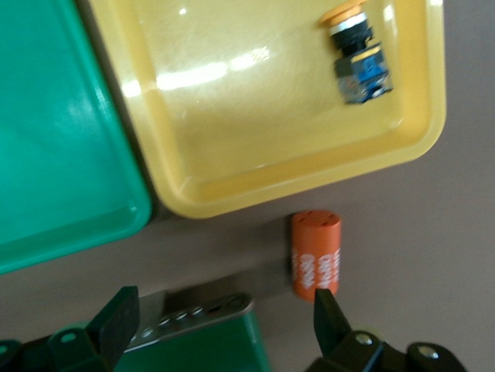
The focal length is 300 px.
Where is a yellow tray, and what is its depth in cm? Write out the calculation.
Position in the image: (243, 122)
Edges: (128, 108), (445, 108)
Apparent size = 445 - 128 = 317 px
Actual size ≈ 27.4 cm
Distance from the camera = focal length × actual size / apparent size = 300 × 27.4 / 317 = 25.9 cm
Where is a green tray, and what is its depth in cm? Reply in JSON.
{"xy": [74, 195], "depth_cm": 26.8}
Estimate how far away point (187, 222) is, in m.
0.29
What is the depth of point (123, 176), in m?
0.27
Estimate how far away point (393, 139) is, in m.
0.29
